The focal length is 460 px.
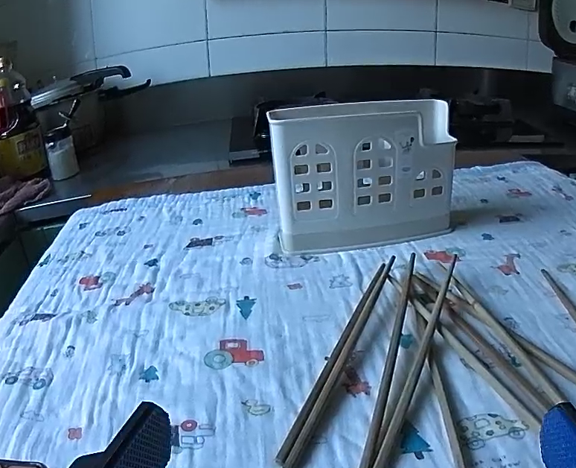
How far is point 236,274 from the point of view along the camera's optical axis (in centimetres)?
46.2

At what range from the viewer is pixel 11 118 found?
0.87m

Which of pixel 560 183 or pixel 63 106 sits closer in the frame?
pixel 560 183

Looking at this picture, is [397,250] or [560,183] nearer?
[397,250]

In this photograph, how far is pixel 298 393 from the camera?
304 millimetres

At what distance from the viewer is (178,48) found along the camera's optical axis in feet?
3.94

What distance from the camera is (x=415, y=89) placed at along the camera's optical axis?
1284 mm

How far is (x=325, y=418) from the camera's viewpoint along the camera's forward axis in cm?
28.0

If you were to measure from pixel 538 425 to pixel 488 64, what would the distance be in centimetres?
132.6

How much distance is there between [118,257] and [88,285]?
0.06m

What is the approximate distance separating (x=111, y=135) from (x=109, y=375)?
1.06m

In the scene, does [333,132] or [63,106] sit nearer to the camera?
[333,132]

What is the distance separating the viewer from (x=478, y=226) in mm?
512

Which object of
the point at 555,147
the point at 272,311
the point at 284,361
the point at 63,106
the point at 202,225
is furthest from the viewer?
the point at 63,106

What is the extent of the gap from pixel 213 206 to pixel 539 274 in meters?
0.43

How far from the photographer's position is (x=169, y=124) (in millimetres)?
1258

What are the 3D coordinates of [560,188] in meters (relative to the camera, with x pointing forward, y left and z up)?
(0.618, -0.416, 0.080)

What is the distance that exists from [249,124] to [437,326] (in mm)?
900

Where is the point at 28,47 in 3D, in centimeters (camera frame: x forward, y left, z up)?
(113.0, 78.7, 56.2)

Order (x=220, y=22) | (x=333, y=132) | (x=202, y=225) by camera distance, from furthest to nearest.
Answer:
(x=220, y=22), (x=202, y=225), (x=333, y=132)

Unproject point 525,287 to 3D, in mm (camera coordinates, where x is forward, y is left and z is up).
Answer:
(386, -221, -47)

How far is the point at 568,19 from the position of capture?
1.06 metres

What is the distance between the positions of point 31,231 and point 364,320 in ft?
2.40
